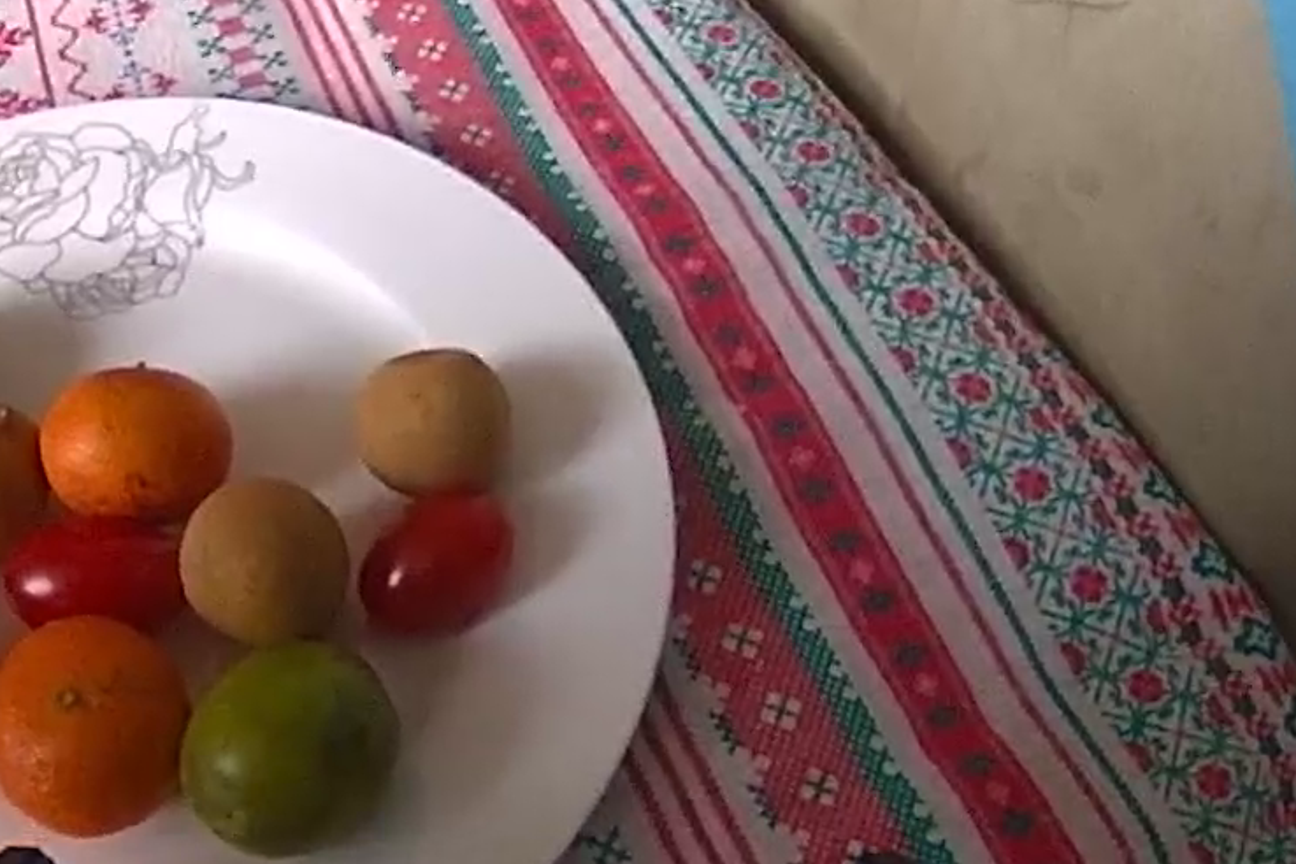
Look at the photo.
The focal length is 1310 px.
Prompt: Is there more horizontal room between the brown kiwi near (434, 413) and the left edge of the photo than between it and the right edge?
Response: No.

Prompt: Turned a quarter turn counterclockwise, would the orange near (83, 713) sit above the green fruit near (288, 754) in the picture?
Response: No.

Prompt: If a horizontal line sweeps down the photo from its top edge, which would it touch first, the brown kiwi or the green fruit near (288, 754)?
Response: The brown kiwi.

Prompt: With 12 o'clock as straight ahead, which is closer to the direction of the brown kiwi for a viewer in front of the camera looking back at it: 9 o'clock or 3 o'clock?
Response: 3 o'clock.

